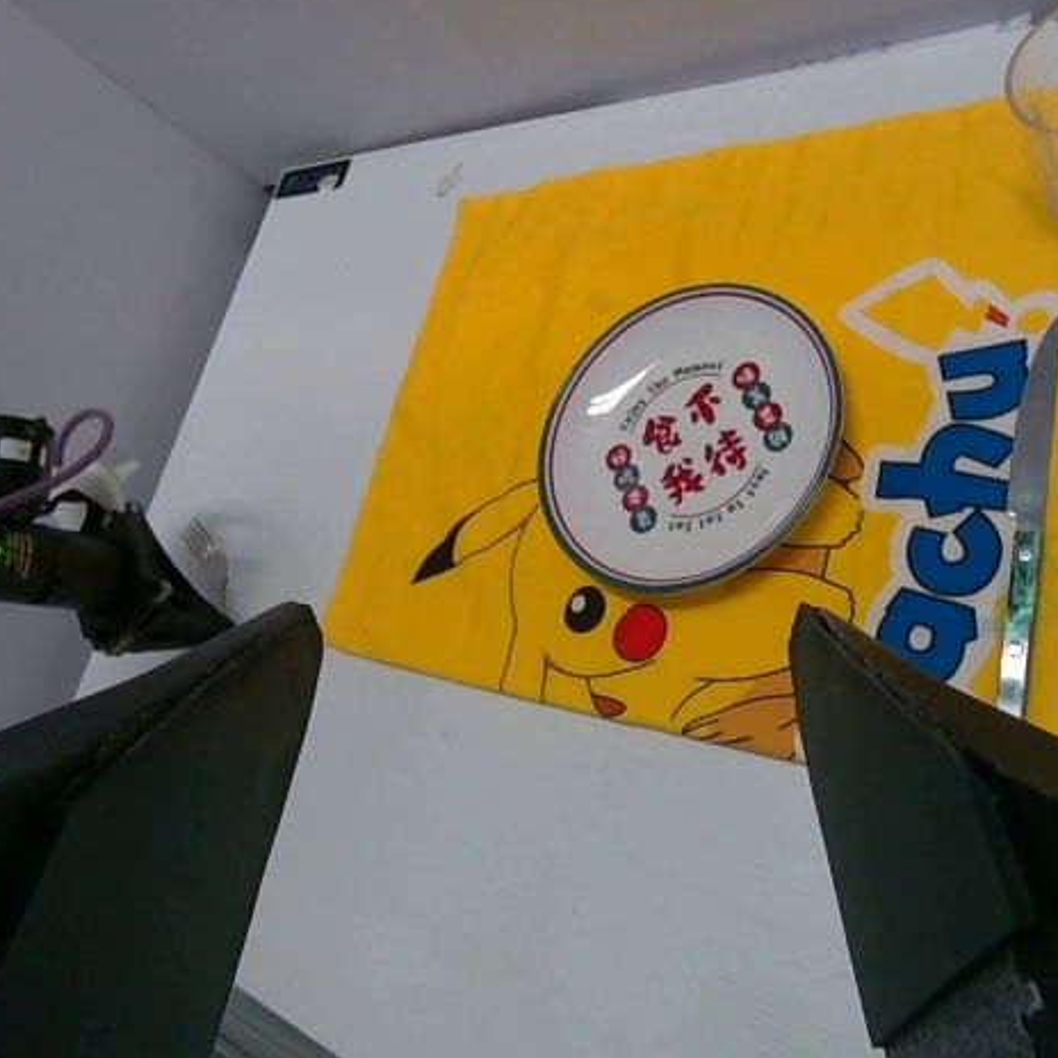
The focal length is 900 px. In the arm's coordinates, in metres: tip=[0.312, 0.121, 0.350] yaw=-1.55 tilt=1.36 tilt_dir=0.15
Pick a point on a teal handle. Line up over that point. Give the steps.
Teal handle: at (1029, 536)
Spot straight below the gripper: (955, 827)
Error right in the image ~ 0.056 m
Error up in the image ~ 0.130 m
Image right, in the arm's axes = (cos(yaw), sin(yaw)) = (cos(-1.55), sin(-1.55)) = (0.021, -1.000)
Image up, in the arm's axes = (-sin(yaw), cos(yaw)) = (1.000, 0.021)
Move = error right * image right + error up * image up = 0.056 * (0.021, -1.000) + 0.130 * (1.000, 0.021) = (0.131, -0.053) m
Goal = tip + move = (0.312, 0.121) + (0.131, -0.053) = (0.443, 0.068) m
Length of the move = sqrt(0.131**2 + (-0.053)**2) = 0.141 m
Lined up already (within 0.02 m)? 0.141 >= 0.02, so no
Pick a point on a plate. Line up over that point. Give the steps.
Plate: at (694, 427)
Spot straight below the gripper: (955, 827)
Error right in the image ~ -0.114 m
Error up in the image ~ 0.240 m
Image right, in the arm's axes = (cos(yaw), sin(yaw)) = (cos(-1.55), sin(-1.55)) = (0.021, -1.000)
Image up, in the arm's axes = (-sin(yaw), cos(yaw)) = (1.000, 0.021)
Move = error right * image right + error up * image up = -0.114 * (0.021, -1.000) + 0.240 * (1.000, 0.021) = (0.238, 0.119) m
Goal = tip + move = (0.312, 0.121) + (0.238, 0.119) = (0.550, 0.240) m
Length of the move = sqrt(0.238**2 + 0.119**2) = 0.266 m
Lined up already (within 0.02 m)? 0.266 >= 0.02, so no
